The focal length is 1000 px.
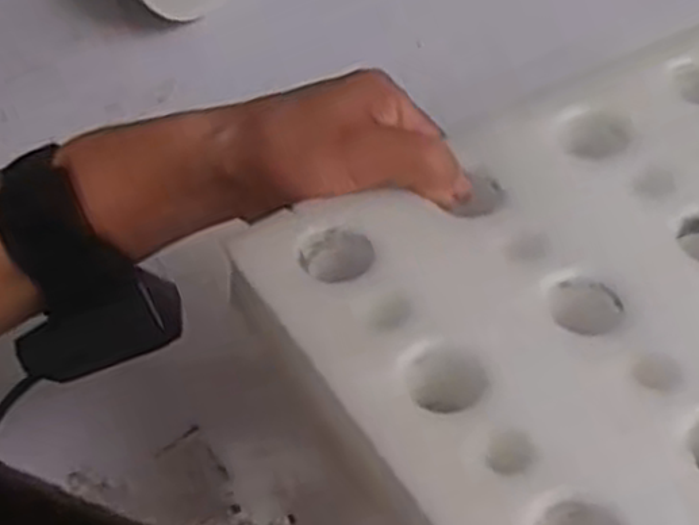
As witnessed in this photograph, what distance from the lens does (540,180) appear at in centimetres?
40.6

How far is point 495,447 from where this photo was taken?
322 millimetres

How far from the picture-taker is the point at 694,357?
0.345 metres

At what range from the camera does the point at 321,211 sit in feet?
1.290

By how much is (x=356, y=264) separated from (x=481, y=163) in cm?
7.4

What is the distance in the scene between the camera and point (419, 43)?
105.7cm

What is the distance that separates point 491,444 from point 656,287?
0.311 feet

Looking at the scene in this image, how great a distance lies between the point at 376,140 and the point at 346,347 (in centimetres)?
9.1

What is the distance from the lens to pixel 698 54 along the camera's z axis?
456 millimetres

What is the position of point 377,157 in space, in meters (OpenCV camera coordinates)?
(0.011, -0.041, 0.398)

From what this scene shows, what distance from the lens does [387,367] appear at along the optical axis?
0.344m

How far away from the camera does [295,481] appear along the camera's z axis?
0.525 m

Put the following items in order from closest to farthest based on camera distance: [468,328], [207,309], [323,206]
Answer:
1. [468,328]
2. [323,206]
3. [207,309]

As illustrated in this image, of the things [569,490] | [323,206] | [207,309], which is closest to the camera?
[569,490]

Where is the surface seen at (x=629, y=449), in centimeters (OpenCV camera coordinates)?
(8.8, 6.0, 31.9)

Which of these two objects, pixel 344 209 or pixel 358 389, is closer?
pixel 358 389

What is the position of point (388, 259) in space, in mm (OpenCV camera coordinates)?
(15, -1, 378)

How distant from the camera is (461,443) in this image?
0.324 metres

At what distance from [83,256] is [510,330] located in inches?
7.04

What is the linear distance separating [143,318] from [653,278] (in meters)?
0.206

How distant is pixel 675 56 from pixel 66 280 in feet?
0.932

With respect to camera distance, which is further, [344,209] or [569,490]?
[344,209]

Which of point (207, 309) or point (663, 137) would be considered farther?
point (207, 309)
